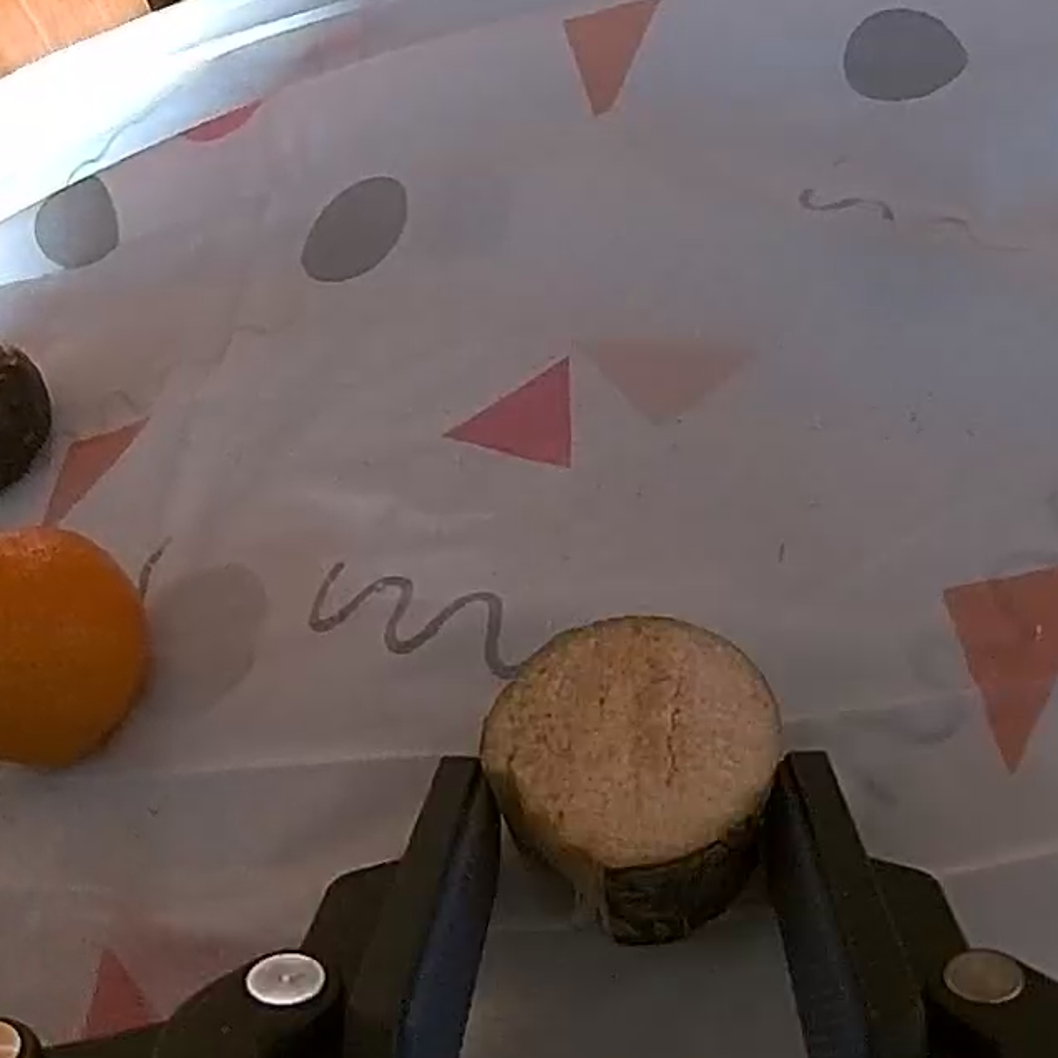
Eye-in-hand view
The location of the yellow-brown round fruit at x=37, y=653: how do I move the pale cut cylinder at x=628, y=749 there, using the camera's left/right, up/down and forward/back? Report lengths in centimeters. Count left and down and forward as positive.
[9.0, -0.5, 2.6]

Does the pale cut cylinder stay within the width that fits between gripper fingers opened to 8 centimeters?
Yep.

